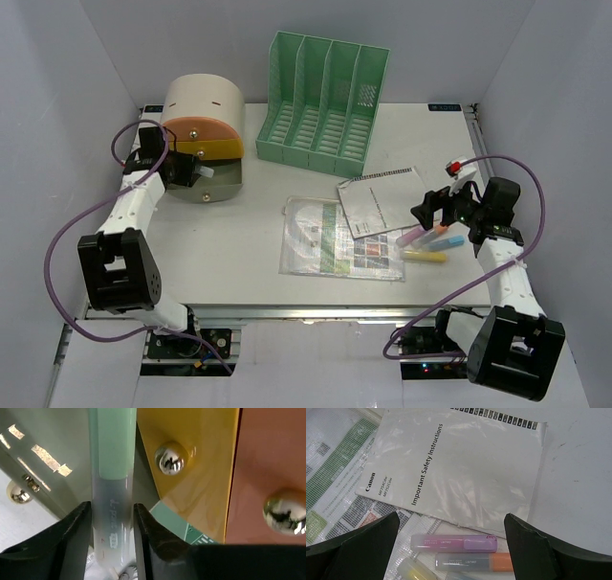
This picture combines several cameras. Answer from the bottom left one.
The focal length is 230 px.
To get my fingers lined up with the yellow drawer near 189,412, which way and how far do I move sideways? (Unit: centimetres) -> Right by 4.3 centimetres.
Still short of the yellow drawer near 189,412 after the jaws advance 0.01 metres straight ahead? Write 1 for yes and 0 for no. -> 1
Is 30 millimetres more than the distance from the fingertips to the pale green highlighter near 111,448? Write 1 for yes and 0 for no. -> 0
